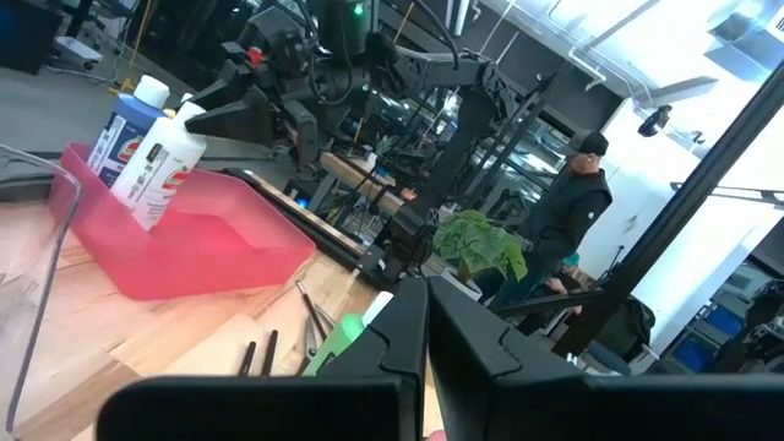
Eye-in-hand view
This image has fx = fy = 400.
Input: If crop_x is updated from the green bottle at (344, 330)'s center x to the white bottle at (169, 152)'s center x, does the crop move toward the left or right?
Output: left
Input: Counting items across the picture from one side, which side, right or left, should you count from for the white bottle at (169, 152) to be counted after the green bottle at (344, 330)?
Output: right
